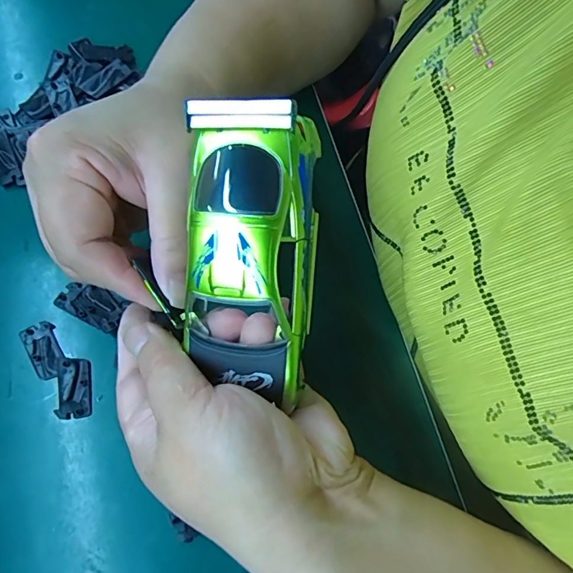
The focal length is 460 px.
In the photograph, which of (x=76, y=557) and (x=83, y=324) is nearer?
(x=76, y=557)

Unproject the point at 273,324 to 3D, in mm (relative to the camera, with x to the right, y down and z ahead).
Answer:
(-5, 16, 191)

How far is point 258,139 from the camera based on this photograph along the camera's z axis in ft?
0.574

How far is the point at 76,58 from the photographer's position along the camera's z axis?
0.328 m

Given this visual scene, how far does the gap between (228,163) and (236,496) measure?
123mm

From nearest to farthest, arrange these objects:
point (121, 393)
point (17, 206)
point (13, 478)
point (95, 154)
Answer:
1. point (95, 154)
2. point (121, 393)
3. point (13, 478)
4. point (17, 206)

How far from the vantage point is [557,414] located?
0.535 feet

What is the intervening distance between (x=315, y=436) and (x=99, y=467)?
0.448 ft

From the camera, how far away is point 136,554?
241 mm

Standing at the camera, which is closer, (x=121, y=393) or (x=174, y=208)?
(x=174, y=208)

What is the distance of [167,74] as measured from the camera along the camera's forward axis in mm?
226

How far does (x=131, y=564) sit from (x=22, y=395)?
0.360 feet

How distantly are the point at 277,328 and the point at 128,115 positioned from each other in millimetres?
113

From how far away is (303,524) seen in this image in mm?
163

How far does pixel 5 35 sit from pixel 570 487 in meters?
0.441

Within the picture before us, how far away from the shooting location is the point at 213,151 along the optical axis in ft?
0.592

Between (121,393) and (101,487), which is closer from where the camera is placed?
(121,393)

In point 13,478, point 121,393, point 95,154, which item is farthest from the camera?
point 13,478

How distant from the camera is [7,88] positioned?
0.322 meters

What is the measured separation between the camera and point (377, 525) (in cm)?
17.7

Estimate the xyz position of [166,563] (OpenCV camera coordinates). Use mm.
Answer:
(-63, 146, 241)

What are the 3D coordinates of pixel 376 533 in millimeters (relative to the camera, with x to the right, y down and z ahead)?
(34, 94, 175)

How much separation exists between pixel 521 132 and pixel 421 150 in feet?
0.141
